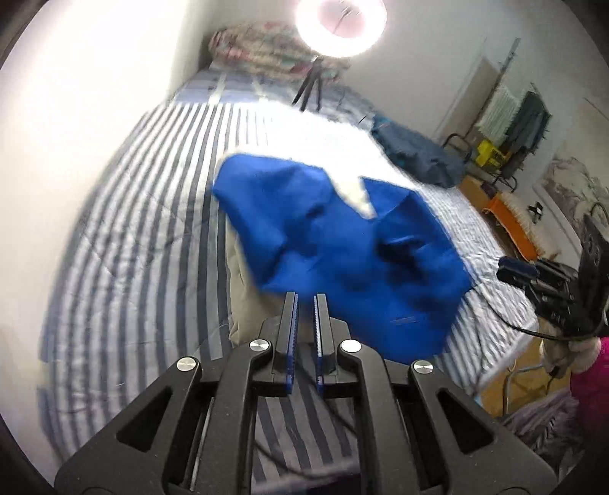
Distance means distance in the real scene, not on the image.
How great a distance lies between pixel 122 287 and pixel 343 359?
26.1 cm

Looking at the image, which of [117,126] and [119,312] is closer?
[119,312]

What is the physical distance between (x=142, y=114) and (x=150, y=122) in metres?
0.030

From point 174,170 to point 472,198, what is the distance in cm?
227.0

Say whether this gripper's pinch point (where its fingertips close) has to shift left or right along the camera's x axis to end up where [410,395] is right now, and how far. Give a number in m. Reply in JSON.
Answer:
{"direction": "right", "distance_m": 0.033}

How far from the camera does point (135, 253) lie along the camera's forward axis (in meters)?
0.239

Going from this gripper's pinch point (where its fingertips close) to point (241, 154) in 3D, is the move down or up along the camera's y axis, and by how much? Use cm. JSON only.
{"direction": "up", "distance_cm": 14.5}

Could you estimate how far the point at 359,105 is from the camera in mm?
1096

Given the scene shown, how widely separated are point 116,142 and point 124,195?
13.2cm

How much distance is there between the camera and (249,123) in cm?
51.9

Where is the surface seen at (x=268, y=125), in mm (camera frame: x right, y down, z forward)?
(-89, -298, 543)

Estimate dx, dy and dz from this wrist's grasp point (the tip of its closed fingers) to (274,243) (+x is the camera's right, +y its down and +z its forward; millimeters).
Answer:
(-26, -34, 76)

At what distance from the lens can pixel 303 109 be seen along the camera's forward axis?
2.369 feet

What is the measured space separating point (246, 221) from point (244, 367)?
16.3cm

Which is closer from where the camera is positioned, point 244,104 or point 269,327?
point 269,327

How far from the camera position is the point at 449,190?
2.084ft

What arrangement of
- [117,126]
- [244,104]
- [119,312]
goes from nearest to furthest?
[119,312]
[117,126]
[244,104]

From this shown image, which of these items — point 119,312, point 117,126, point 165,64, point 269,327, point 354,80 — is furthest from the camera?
point 354,80

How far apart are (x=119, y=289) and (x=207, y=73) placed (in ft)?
3.603

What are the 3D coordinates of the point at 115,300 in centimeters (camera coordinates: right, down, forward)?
(-21.2, 6.6, 19.6)

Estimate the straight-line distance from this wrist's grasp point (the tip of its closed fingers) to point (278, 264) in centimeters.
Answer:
7.6

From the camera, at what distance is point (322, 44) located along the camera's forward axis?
1.833 feet

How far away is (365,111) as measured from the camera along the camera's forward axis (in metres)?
1.047

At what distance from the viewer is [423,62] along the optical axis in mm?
1432

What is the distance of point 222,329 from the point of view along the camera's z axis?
0.739 feet

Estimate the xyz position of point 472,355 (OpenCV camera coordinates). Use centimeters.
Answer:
(27.0, 18.1, 27.3)
